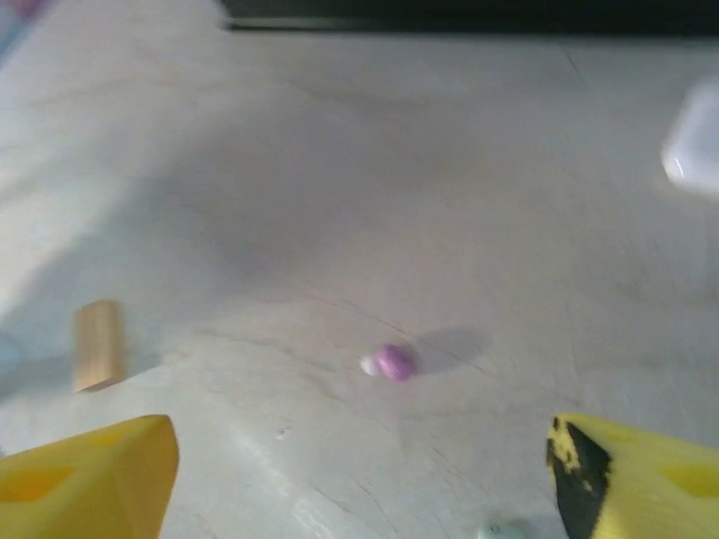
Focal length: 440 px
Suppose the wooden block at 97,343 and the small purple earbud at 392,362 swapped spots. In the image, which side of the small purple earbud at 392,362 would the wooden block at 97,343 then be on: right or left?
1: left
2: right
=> 2: right
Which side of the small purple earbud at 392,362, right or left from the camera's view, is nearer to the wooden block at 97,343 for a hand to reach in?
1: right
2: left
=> 2: left
